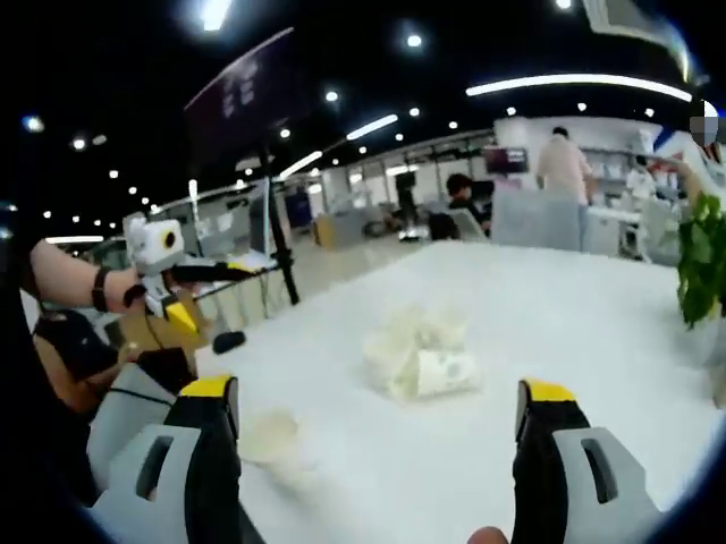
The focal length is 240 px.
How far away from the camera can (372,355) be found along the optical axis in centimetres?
31.4

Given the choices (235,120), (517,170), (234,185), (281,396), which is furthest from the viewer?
(234,185)

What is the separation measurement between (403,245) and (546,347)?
461.1 centimetres

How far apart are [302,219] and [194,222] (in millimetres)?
2808

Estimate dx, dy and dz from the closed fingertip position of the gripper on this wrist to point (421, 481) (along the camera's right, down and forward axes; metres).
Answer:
(0.038, 0.166, 0.058)

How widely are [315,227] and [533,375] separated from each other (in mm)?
5679

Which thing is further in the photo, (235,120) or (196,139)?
(196,139)

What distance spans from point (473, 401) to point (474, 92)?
13.363 ft

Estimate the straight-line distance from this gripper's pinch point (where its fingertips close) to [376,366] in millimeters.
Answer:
200

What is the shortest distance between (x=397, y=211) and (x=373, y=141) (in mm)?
1921

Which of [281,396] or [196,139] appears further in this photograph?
[196,139]

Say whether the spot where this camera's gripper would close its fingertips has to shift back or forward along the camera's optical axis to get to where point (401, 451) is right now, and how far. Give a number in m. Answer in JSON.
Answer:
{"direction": "forward", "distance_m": 0.103}

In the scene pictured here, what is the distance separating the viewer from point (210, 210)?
4.792 m

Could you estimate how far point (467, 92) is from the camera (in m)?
2.697

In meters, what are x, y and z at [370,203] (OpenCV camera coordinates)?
(-0.122, -1.756, 5.628)

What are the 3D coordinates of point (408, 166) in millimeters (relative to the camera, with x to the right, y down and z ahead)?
(814, -2684, 5396)

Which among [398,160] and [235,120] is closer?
[235,120]

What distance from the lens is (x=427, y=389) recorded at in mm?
295

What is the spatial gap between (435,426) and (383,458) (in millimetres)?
78

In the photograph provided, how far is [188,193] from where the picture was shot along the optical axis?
433.2 centimetres

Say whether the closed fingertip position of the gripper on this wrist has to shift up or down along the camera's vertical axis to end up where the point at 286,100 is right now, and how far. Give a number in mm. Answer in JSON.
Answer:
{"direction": "up", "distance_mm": 517}

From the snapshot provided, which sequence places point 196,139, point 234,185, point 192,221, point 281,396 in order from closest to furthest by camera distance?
point 281,396 → point 196,139 → point 192,221 → point 234,185

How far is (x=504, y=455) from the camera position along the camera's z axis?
0.188 m

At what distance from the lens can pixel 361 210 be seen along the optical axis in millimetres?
5461

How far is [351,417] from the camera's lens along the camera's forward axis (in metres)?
0.294

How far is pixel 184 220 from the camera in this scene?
4.364m

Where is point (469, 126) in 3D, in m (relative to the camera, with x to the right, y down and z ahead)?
(2.154, -3.457, 4.467)
